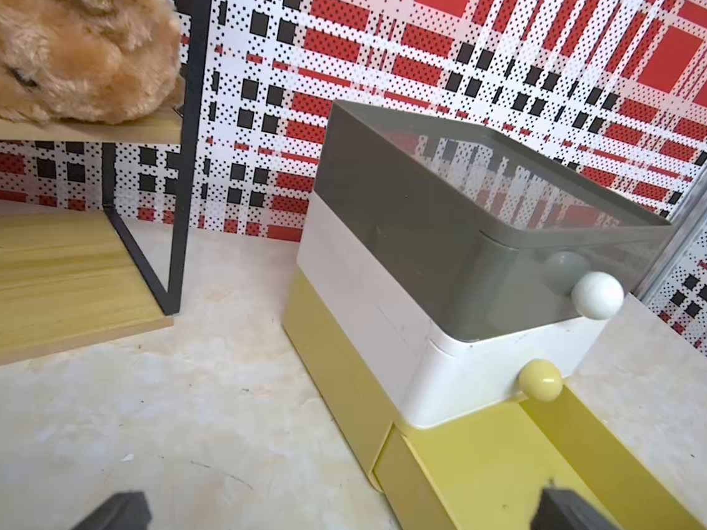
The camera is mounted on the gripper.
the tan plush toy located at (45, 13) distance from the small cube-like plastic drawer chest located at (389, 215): 20.6 cm
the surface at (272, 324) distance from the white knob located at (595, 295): 29.2 cm
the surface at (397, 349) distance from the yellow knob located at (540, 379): 10.5 cm
